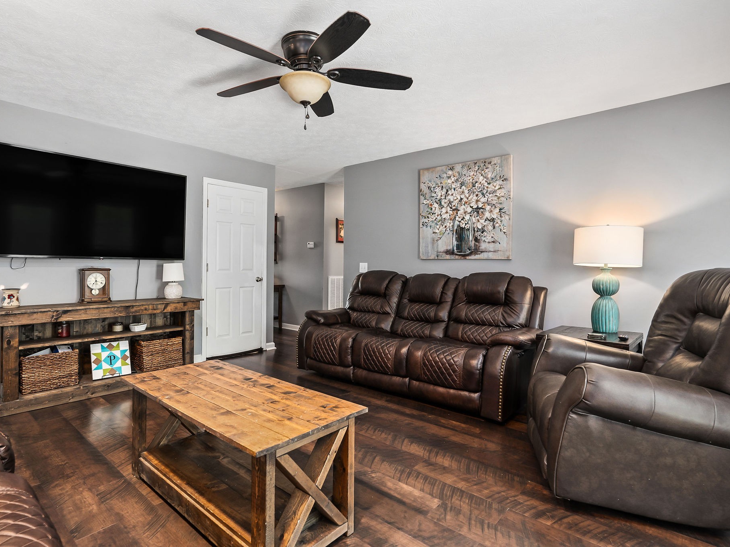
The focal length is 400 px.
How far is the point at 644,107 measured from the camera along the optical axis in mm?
3233

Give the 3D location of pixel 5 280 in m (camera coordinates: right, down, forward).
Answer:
(-2.97, 0.06, 3.14)

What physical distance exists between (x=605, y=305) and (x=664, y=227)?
81cm

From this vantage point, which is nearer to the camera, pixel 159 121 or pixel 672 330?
pixel 672 330

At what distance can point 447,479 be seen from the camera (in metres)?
2.11

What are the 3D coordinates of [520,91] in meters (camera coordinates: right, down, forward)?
(1.14, -1.34, 2.97)

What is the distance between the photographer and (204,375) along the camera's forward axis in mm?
2191

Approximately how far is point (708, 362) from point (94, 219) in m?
4.42

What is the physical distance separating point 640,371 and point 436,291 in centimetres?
182

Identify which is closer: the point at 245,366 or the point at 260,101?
the point at 260,101

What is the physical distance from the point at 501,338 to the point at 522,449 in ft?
2.55

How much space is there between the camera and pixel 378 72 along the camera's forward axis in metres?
2.18

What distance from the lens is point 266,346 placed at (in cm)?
521

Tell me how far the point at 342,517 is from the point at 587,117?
359 cm

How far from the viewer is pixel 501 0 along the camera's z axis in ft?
6.46

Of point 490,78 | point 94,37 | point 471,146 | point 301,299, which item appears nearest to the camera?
point 94,37

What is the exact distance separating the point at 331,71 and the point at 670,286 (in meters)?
2.44

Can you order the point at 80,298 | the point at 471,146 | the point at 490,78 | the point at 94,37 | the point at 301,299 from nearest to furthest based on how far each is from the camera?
the point at 94,37 → the point at 490,78 → the point at 80,298 → the point at 471,146 → the point at 301,299

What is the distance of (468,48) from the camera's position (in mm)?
2392

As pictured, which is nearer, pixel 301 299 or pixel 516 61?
pixel 516 61

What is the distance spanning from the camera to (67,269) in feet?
11.4

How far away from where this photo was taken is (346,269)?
5283 mm

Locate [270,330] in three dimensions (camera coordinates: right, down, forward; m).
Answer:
(-1.28, 0.77, 5.30)
